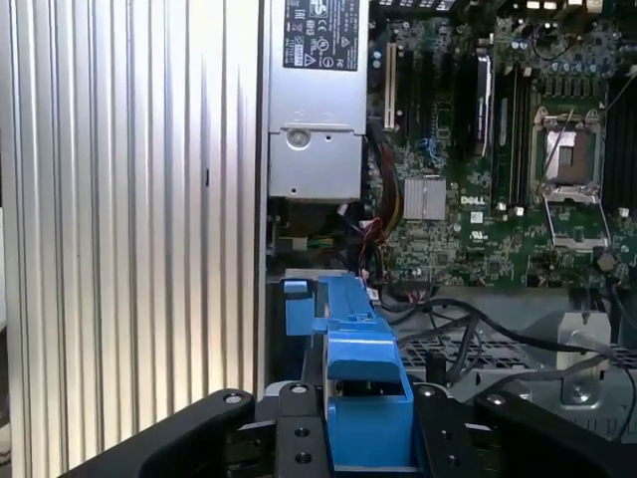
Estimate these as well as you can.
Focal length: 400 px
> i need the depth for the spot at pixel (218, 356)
448mm
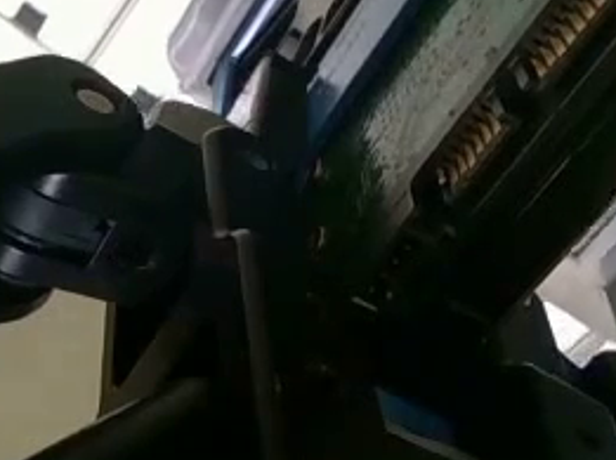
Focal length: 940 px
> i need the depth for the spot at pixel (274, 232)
111mm
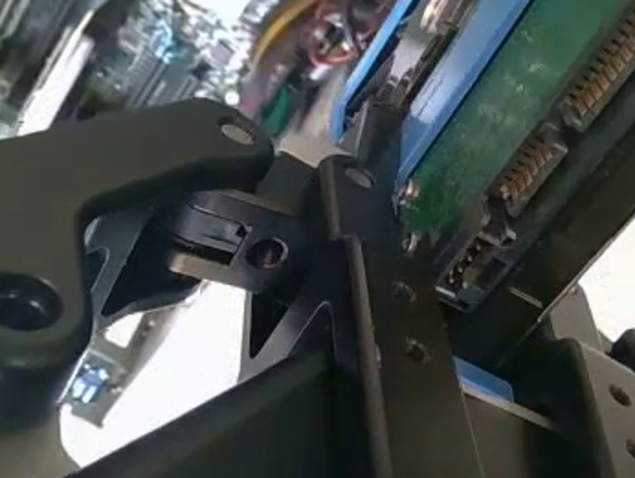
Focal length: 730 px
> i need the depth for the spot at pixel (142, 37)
448mm
